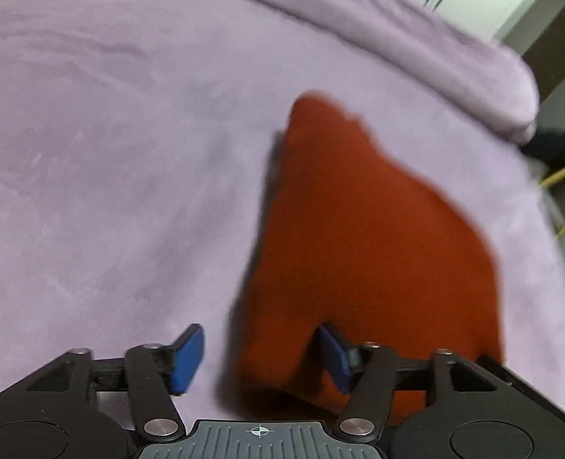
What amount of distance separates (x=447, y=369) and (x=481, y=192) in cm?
45.5

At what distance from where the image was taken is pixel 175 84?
0.280m

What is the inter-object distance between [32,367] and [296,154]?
0.613 ft

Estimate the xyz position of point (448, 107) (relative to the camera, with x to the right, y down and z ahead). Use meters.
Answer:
(0.361, -0.267, 0.623)

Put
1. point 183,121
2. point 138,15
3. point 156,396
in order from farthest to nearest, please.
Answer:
point 138,15 → point 183,121 → point 156,396

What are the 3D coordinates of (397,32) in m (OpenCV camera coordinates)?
(0.250, -0.421, 0.589)

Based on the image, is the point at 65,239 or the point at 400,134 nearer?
the point at 65,239

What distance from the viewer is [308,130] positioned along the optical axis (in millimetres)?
210

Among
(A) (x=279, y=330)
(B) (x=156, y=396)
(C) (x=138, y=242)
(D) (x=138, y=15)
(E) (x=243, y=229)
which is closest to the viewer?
(B) (x=156, y=396)

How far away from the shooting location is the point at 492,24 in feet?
4.685

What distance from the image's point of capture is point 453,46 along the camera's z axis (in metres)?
0.675

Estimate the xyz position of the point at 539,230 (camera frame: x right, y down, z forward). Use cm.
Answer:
(51.2, -0.8, 51.3)

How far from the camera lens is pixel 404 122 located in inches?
17.78

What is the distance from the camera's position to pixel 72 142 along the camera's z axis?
19.3 cm

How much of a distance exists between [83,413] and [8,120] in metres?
0.239

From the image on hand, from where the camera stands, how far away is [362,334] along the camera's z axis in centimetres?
14.3

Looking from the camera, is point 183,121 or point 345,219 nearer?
point 345,219

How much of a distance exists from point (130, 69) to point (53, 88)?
79 millimetres

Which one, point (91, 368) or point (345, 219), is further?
point (345, 219)

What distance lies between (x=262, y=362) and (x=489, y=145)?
735 millimetres

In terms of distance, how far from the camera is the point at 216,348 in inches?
6.23

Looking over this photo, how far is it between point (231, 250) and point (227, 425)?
14.0 centimetres

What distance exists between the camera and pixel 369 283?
0.528 ft
